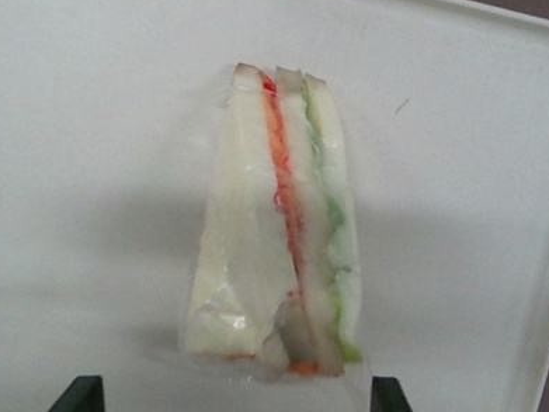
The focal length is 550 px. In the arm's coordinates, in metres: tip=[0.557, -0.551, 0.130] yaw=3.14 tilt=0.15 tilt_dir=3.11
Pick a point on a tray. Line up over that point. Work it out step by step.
Tray: at (35, 51)
Going straight down, the gripper lands at: (227, 312)
Error right in the picture ≈ -0.083 m
Error up in the picture ≈ 0.113 m
Picture right, in the arm's axes = (cos(yaw), sin(yaw)) = (cos(3.14), sin(3.14)) = (-1.000, 0.002)
Picture up, in the arm's axes = (-sin(yaw), cos(yaw)) = (-0.002, -1.000)
Move = error right × picture right + error up × picture up = -0.083 × (-1.000, 0.002) + 0.113 × (-0.002, -1.000) = (0.083, -0.113) m
Target = tip + move = (0.557, -0.551) + (0.083, -0.113) = (0.640, -0.664) m
Length of the move = √(0.083² + (-0.113)²) = 0.140 m
Lined up already (within 0.02 m)? 0.140 ≥ 0.02, so no
